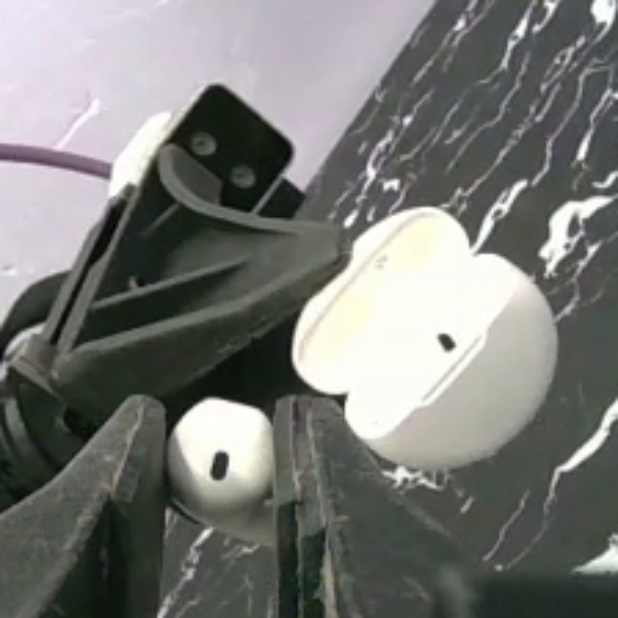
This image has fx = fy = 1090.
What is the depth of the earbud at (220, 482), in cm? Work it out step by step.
Physical span ~ 1.6 cm
Edges: (220, 401), (220, 531)
Apparent span = 531 - 401 = 130 px
Distance = focal length * physical span / apparent span = 1090 * 1.6 / 130 = 13.4 cm
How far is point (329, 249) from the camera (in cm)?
23.6
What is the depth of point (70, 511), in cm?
9.7
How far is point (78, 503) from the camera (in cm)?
10.0
